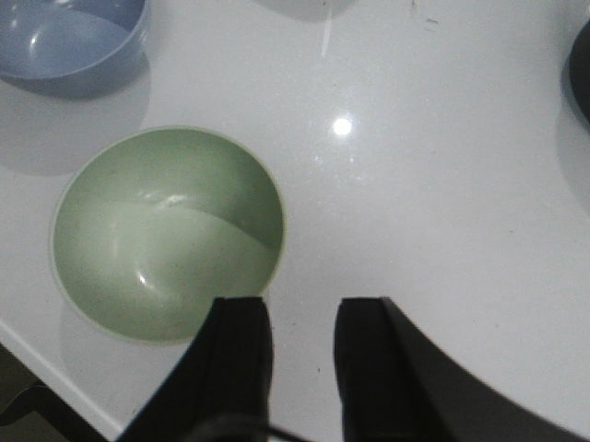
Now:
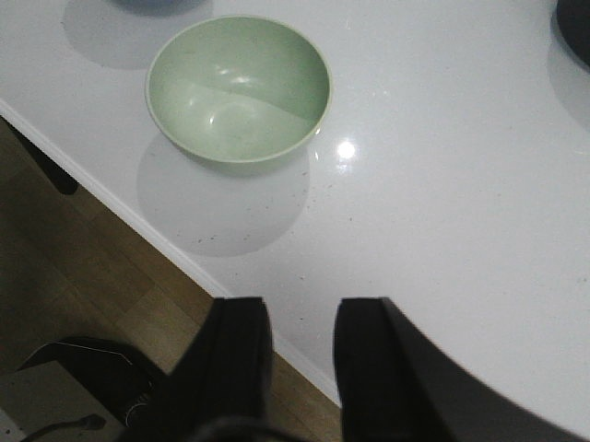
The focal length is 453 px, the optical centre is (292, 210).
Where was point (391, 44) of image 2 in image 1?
[365, 118]
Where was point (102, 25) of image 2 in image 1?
[13, 114]
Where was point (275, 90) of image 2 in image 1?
[221, 203]
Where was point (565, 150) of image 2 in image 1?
[577, 252]
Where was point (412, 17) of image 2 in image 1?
[391, 79]
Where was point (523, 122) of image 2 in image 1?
[525, 216]
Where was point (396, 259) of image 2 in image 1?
hidden
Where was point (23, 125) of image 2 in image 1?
out of view
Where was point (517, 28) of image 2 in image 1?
[519, 84]
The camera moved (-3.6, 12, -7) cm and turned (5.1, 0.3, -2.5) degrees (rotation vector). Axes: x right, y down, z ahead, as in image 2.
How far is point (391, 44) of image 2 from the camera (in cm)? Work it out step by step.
Match in image 1: (365, 118)
Lens distortion: small
With the camera's turn undone = (365, 118) rotated by (-5.1, -0.3, 2.5) degrees = (365, 163)
Parallax in y = 163 - 44 = 119 px
Pixels from centre = 163 - 210 = -47 px
Depth = (focal length × move down - pixels from centre × move ahead) / parallax = (453 × 12 - (-47) × (-7)) / 119 = (5436 - 329) / 119 = 5107 / 119 = 42.9 cm
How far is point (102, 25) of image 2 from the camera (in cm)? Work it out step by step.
Match in image 1: (13, 114)
Lens distortion: small
With the camera's turn undone = (13, 114) rotated by (-5.1, -0.3, 2.5) degrees = (18, 143)
Parallax in y = 143 - 25 = 118 px
Pixels from centre = 143 - 210 = -67 px
Depth = (focal length × move down - pixels from centre × move ahead) / parallax = (453 × 12 - (-67) × (-7)) / 118 = (5436 - 469) / 118 = 4967 / 118 = 42.1 cm
